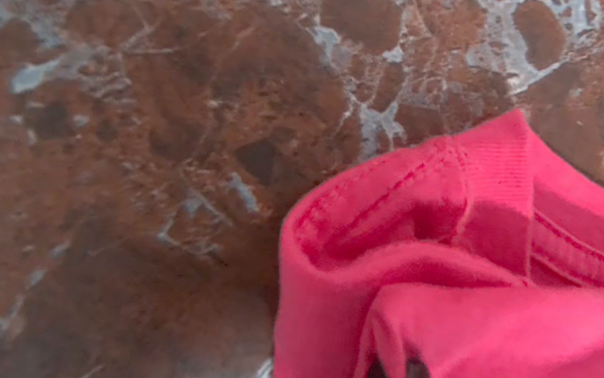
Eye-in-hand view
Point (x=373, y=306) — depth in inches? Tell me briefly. Depth: 3.9 in.
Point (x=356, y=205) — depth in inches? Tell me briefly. Depth: 4.5 in.
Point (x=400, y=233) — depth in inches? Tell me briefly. Depth: 4.6 in.
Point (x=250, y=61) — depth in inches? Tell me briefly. Depth: 4.3 in.
